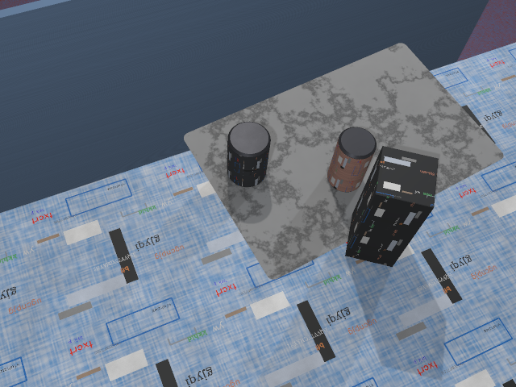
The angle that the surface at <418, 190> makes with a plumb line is 90 degrees.
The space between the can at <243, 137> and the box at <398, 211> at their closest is 6.8 inches.
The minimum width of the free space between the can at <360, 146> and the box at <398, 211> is 1.7 inches.
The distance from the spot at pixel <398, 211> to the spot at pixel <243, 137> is 11.7 inches.
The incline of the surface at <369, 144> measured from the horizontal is 1 degree.
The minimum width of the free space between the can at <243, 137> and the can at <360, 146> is 4.5 inches.
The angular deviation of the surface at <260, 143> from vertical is 90 degrees.
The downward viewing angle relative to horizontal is 61 degrees.
